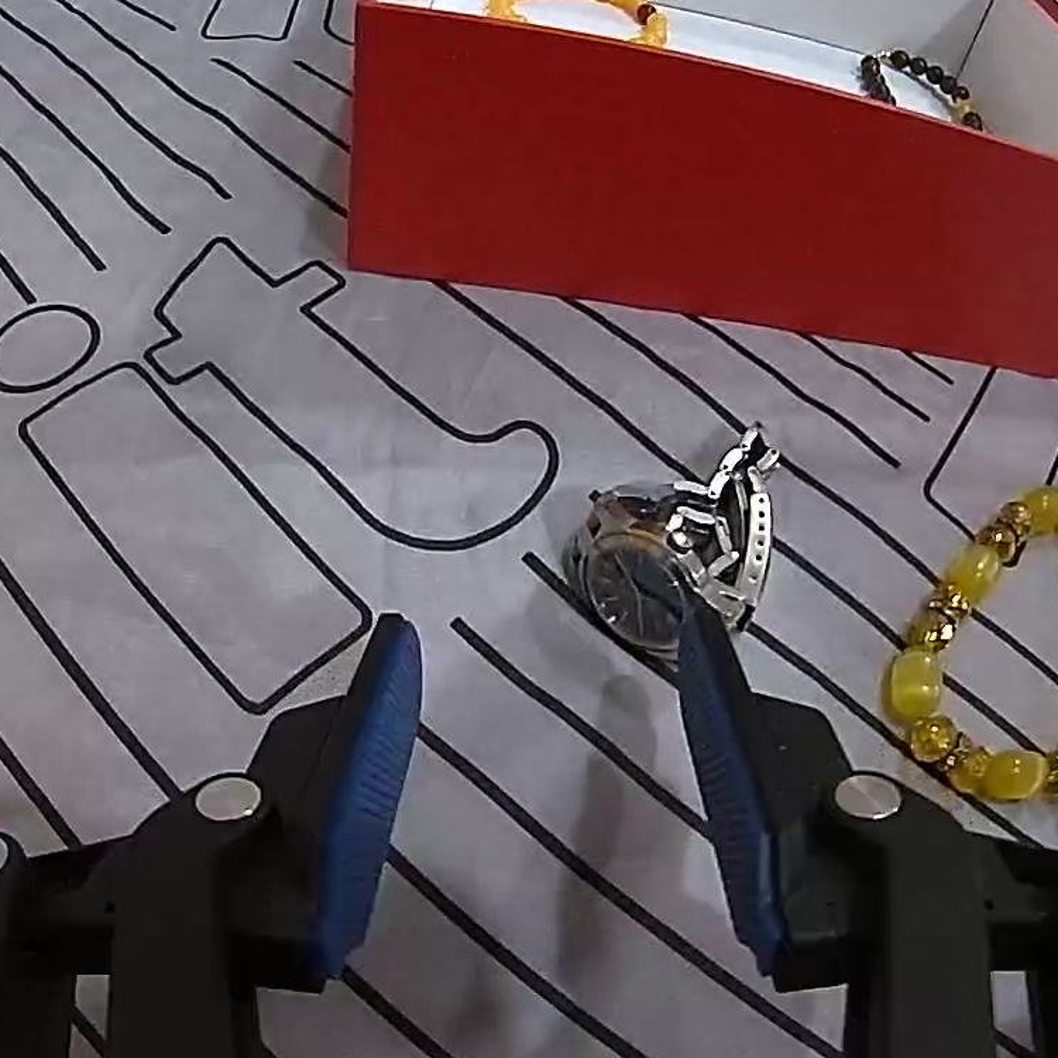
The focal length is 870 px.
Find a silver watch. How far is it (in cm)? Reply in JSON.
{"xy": [642, 545], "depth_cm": 14.5}
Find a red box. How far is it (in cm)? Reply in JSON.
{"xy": [728, 175], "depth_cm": 16.7}
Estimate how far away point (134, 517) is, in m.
0.142
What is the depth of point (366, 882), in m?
0.079
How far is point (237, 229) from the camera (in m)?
0.194
